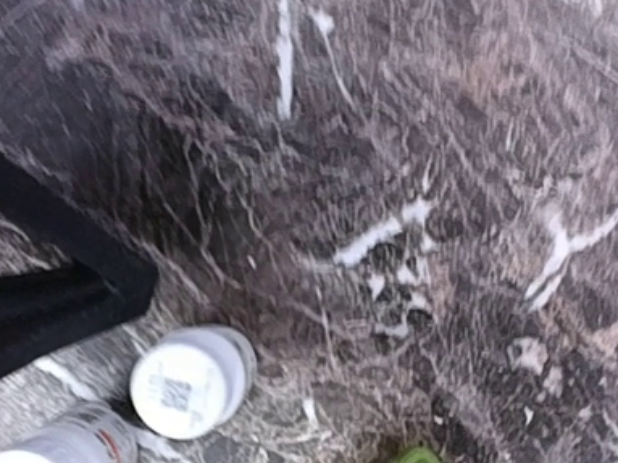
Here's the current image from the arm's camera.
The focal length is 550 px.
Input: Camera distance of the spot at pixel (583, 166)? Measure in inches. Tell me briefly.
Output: The range from the camera to the spot at pixel (583, 166) is 7.8 in.
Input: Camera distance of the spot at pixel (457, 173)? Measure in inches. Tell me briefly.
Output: The range from the camera to the spot at pixel (457, 173) is 7.7 in.
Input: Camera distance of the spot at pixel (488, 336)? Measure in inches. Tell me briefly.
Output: The range from the camera to the spot at pixel (488, 336) is 7.4 in.
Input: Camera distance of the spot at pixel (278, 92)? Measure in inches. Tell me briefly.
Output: The range from the camera to the spot at pixel (278, 92) is 7.7 in.
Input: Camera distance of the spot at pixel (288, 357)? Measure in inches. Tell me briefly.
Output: The range from the camera to the spot at pixel (288, 357) is 7.3 in.
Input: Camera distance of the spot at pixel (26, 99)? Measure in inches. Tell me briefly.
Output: The range from the camera to the spot at pixel (26, 99) is 7.5 in.
